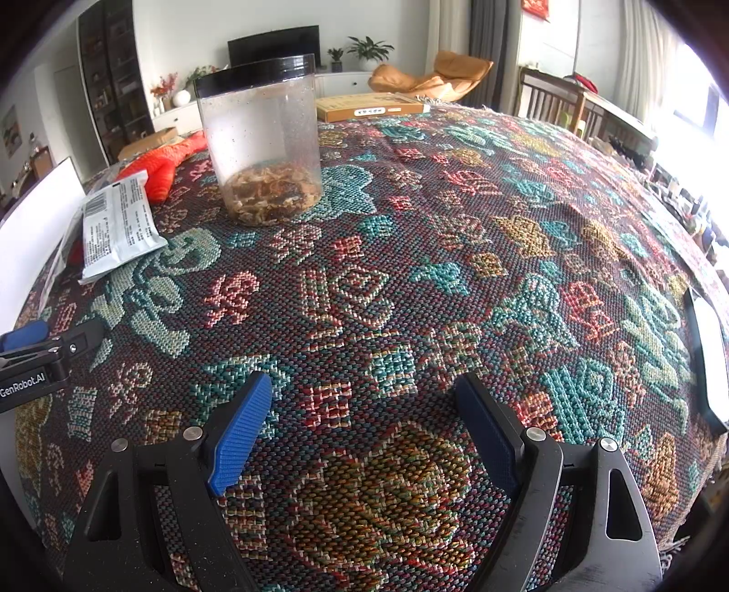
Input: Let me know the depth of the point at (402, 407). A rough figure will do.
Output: Approximately 0.12m.
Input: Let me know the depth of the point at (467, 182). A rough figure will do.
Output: Approximately 0.24m.
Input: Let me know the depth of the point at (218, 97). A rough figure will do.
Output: Approximately 0.12m.
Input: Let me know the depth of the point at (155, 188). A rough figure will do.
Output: Approximately 0.23m.
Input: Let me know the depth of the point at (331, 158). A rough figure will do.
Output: Approximately 0.28m.
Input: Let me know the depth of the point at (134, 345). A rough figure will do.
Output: Approximately 0.13m.
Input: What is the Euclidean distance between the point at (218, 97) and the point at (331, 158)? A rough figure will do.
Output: Somewhere around 0.17m.
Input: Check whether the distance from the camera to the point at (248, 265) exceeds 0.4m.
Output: No
